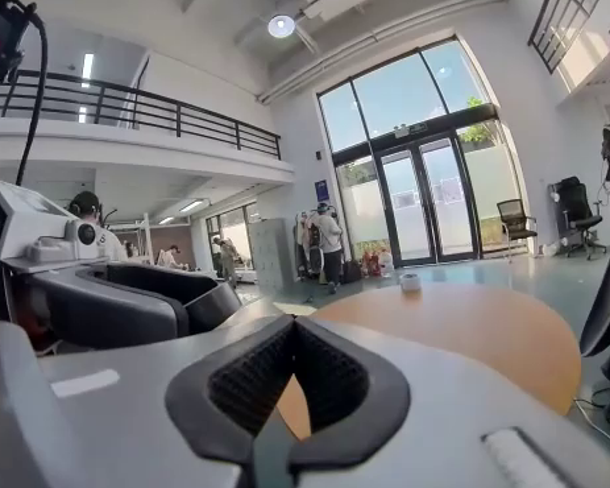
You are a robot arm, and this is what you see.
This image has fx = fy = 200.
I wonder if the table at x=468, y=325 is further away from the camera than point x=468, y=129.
nope

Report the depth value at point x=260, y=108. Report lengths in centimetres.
about 378.2 cm

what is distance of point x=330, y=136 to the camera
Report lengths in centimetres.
about 374.1 cm

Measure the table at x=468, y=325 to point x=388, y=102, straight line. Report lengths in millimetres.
about 4014 mm

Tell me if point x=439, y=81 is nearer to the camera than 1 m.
nope

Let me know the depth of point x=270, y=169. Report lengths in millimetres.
about 3685 mm

